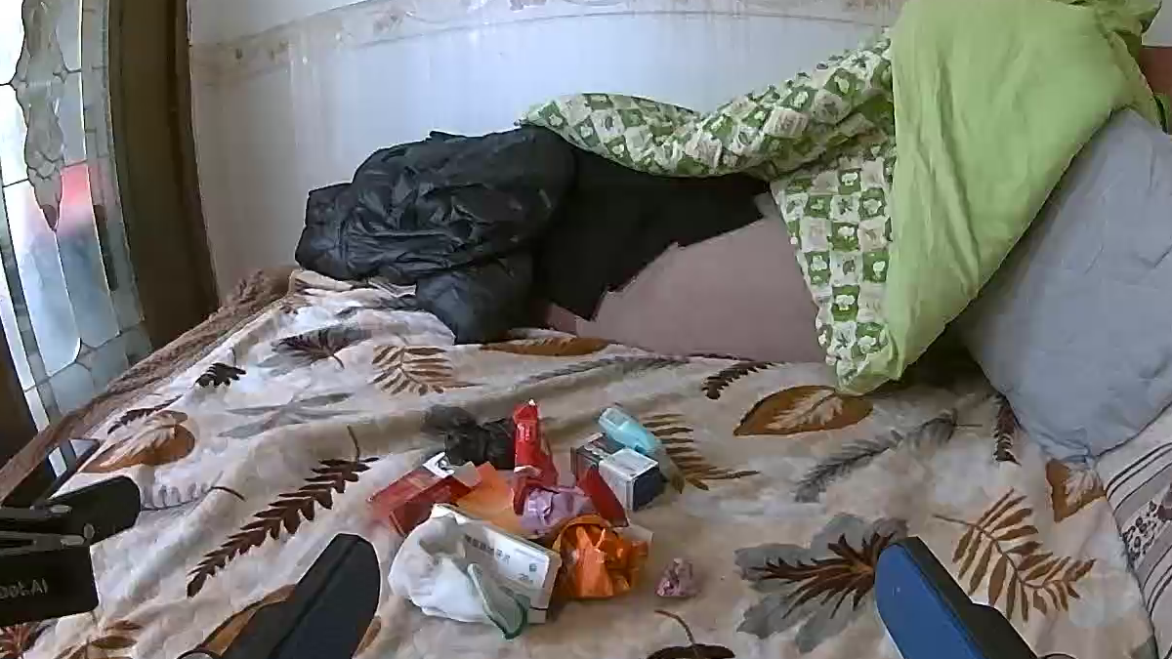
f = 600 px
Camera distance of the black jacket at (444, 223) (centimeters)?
The camera is 80.6cm from the black jacket at (444, 223).
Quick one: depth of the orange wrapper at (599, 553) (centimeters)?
The orange wrapper at (599, 553) sits about 36.9cm away.
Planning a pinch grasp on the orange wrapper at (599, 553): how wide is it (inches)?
I'd say 2.5in.
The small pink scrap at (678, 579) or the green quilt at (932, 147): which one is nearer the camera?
The small pink scrap is closer.
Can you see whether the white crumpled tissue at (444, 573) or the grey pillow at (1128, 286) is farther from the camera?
The grey pillow, I'd say.
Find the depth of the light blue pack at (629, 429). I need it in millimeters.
The light blue pack at (629, 429) sits about 535mm away.
